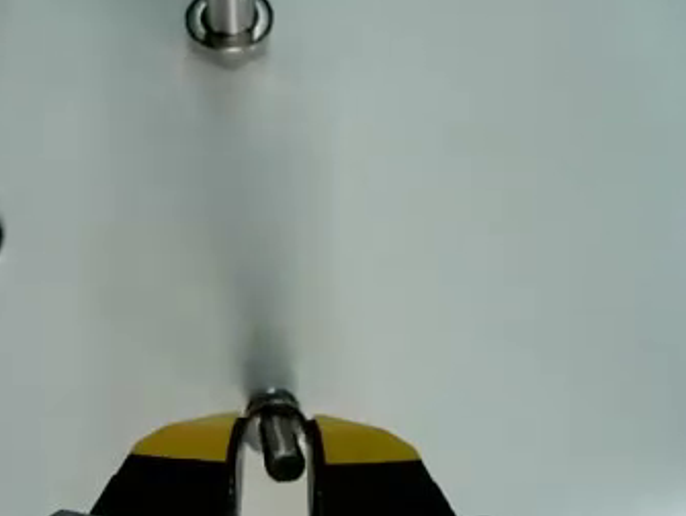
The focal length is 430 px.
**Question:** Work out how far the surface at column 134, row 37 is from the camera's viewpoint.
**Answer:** about 0.156 metres

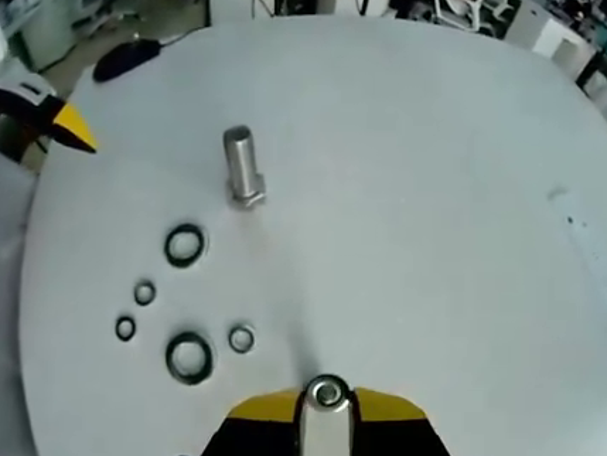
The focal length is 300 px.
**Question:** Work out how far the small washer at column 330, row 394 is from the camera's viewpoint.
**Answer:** about 0.109 metres

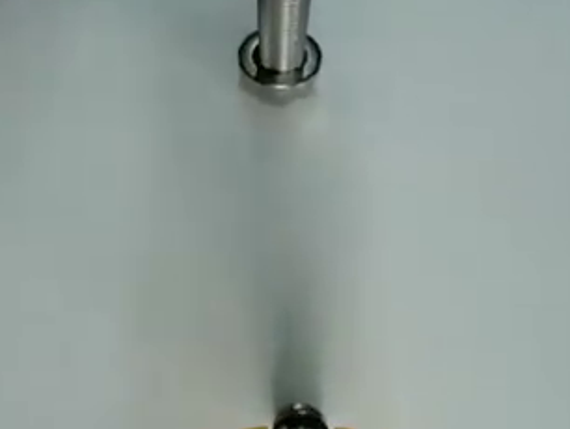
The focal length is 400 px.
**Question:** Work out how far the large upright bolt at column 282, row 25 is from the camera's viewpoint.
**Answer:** about 0.134 metres

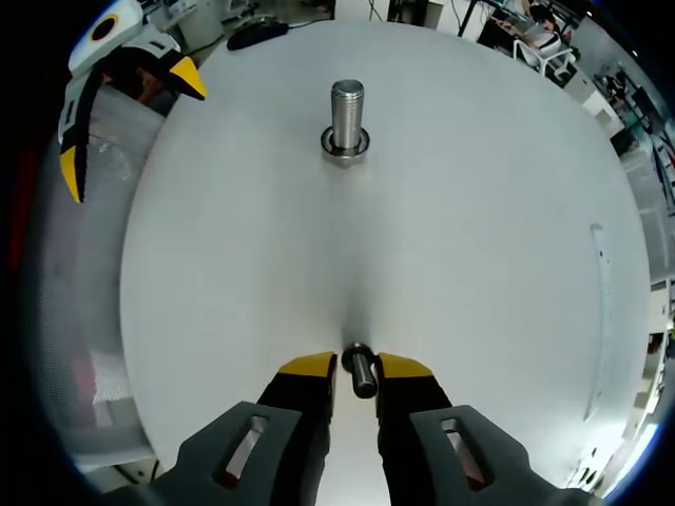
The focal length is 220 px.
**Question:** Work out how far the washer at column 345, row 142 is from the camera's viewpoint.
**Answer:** about 0.139 metres

